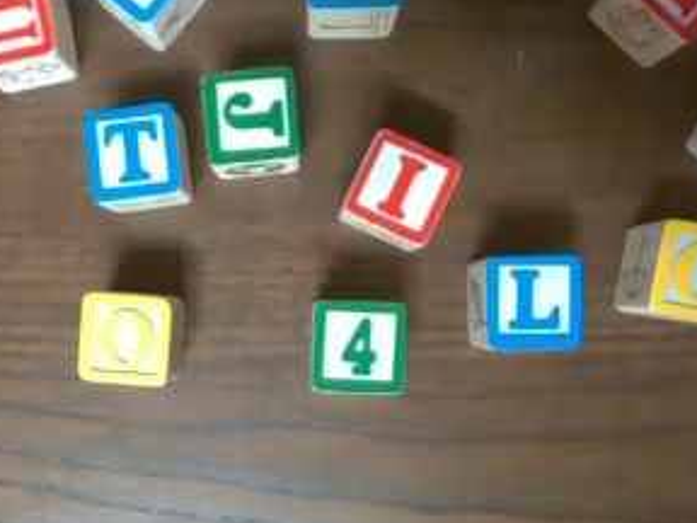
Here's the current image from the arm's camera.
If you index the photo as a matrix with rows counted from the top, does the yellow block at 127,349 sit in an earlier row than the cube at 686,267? no
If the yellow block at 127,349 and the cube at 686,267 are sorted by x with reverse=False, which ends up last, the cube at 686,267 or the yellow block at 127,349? the cube
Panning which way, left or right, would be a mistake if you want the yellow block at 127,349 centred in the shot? right
